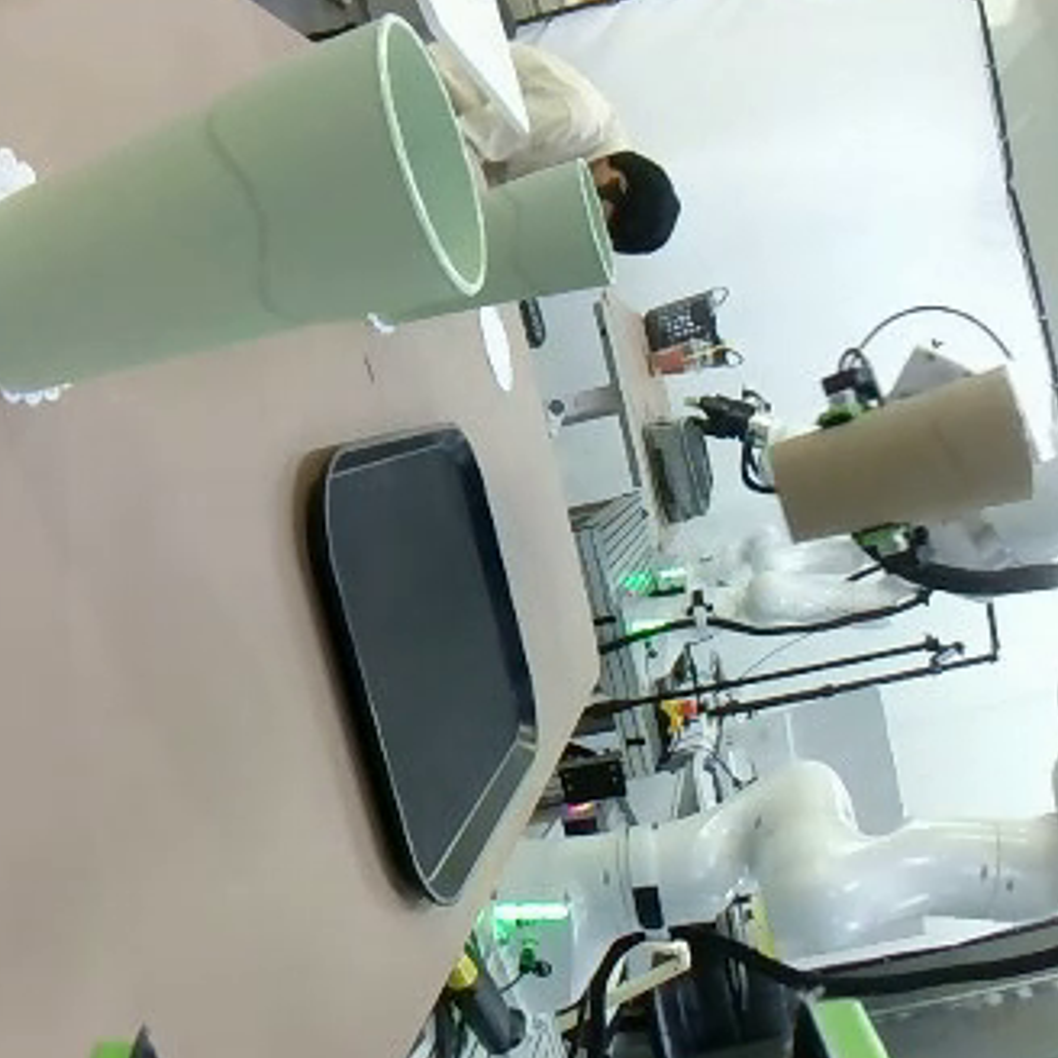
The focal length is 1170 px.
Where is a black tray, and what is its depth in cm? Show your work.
Pixel: (404, 549)
Edge pixels: (378, 439), (479, 855)
Size in the image = √((479 − 378)² + (855 − 439)²) = 428 px
Physical size ≈ 27.9 cm
Depth = focal length × physical size ÷ size in the image = 1170 × 27.9 ÷ 428 = 76.3 cm
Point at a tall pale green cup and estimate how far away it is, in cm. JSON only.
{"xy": [317, 201], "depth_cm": 28.7}
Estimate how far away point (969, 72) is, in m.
3.187
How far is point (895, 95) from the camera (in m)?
3.213
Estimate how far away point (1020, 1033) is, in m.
3.958
